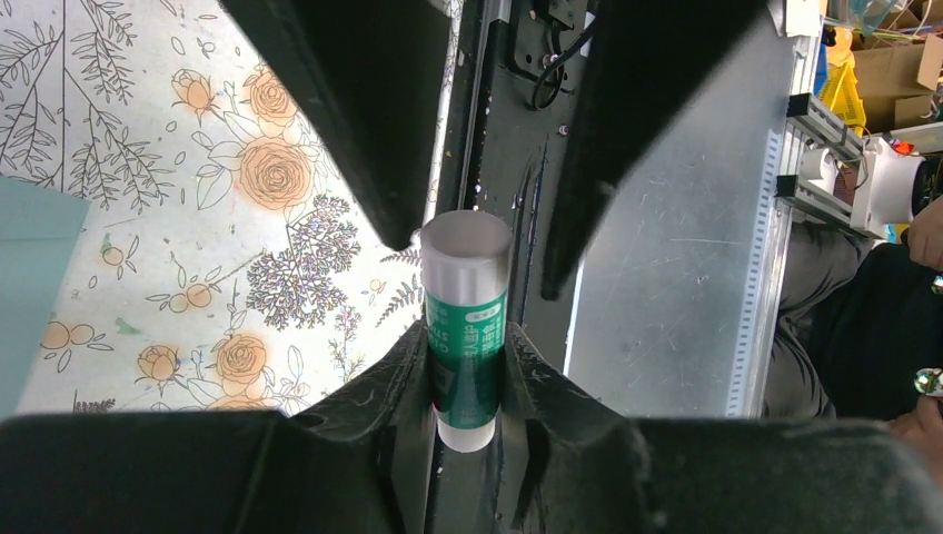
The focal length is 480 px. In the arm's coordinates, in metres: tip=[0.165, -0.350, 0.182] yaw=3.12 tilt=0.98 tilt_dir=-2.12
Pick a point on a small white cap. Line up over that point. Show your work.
Small white cap: pixel (469, 439)
Spot straight below the gripper: (300, 286)
Error right in the picture: about -0.007 m, after correcting for the viewing angle (in raw pixels, the point is right of the landing spot)
Error up in the picture: about -0.028 m
Picture right, in the arm's axes = (cos(yaw), sin(yaw)) = (cos(3.12), sin(3.12)) = (-1.000, 0.022)
Picture up, in the arm's axes = (-sin(yaw), cos(yaw)) = (-0.022, -1.000)
Move = error right * picture right + error up * picture up = -0.007 * (-1.000, 0.022) + (-0.028) * (-0.022, -1.000) = (0.008, 0.028) m
Goal = tip + move = (0.165, -0.350) + (0.008, 0.028) = (0.173, -0.322) m
Length of the move = sqrt(0.008^2 + 0.028^2) = 0.029 m
Lined up to begin with (within 0.02 m)? 0.029 >= 0.02, so no
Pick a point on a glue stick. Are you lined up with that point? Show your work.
Glue stick: pixel (466, 236)
Spot straight below the gripper: (300, 286)
Error right in the picture: about -0.026 m, after correcting for the viewing angle (in raw pixels, the point is right of the landing spot)
Error up in the picture: about 0.030 m
Picture right, in the arm's axes = (cos(yaw), sin(yaw)) = (cos(3.12), sin(3.12)) = (-1.000, 0.022)
Picture up, in the arm's axes = (-sin(yaw), cos(yaw)) = (-0.022, -1.000)
Move = error right * picture right + error up * picture up = -0.026 * (-1.000, 0.022) + 0.030 * (-0.022, -1.000) = (0.025, -0.031) m
Goal = tip + move = (0.165, -0.350) + (0.025, -0.031) = (0.190, -0.381) m
Length of the move = sqrt(0.025^2 + (-0.031)^2) = 0.040 m
Lined up (within 0.02 m)? 0.040 >= 0.02, so no
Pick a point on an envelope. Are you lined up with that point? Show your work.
Envelope: pixel (40, 214)
Spot straight below the gripper: (300, 286)
Error right in the picture: about -0.114 m
Error up in the picture: about 0.041 m
Picture right, in the arm's axes = (cos(yaw), sin(yaw)) = (cos(3.12), sin(3.12)) = (-1.000, 0.022)
Picture up, in the arm's axes = (-sin(yaw), cos(yaw)) = (-0.022, -1.000)
Move = error right * picture right + error up * picture up = -0.114 * (-1.000, 0.022) + 0.041 * (-0.022, -1.000) = (0.113, -0.044) m
Goal = tip + move = (0.165, -0.350) + (0.113, -0.044) = (0.278, -0.394) m
Length of the move = sqrt(0.113^2 + (-0.044)^2) = 0.121 m
Lined up (within 0.02 m)? 0.121 >= 0.02, so no
